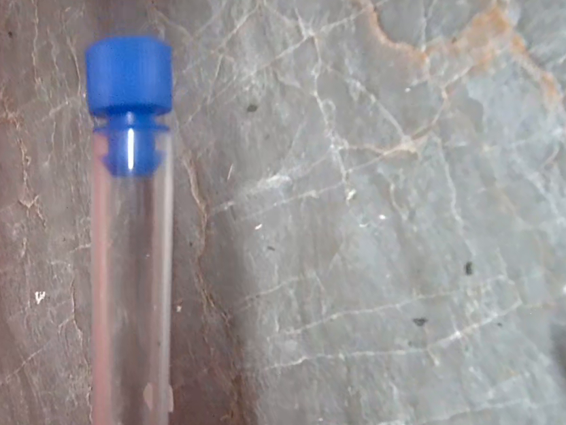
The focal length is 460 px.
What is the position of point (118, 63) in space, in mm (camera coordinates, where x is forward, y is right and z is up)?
(74, -27, 23)

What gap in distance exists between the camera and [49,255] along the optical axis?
0.15 metres

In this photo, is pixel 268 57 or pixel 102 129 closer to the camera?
pixel 102 129

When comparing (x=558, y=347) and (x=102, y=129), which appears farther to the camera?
(x=558, y=347)

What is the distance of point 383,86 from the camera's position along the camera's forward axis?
0.404 ft

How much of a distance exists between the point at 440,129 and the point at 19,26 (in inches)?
5.46

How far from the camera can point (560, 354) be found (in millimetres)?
114

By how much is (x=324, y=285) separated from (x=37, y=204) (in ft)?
0.34

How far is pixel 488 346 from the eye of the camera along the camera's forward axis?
0.12 metres

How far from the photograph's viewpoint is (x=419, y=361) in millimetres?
120

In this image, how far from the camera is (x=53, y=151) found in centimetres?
15.0

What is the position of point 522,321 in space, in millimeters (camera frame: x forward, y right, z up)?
(116, 47, -22)

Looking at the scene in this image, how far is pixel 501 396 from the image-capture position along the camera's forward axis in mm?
116

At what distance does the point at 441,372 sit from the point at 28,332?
0.443ft

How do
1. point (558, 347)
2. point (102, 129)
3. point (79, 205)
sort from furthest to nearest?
point (79, 205)
point (558, 347)
point (102, 129)

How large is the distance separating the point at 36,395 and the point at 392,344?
0.415 feet

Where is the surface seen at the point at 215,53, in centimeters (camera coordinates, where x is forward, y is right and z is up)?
(13.4, -1.9, 4.1)

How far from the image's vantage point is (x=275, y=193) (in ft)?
0.42

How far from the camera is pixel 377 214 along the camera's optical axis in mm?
123

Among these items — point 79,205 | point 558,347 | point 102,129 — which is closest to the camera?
point 102,129

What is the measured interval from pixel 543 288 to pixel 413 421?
3.8 centimetres

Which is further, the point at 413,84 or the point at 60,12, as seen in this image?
the point at 60,12
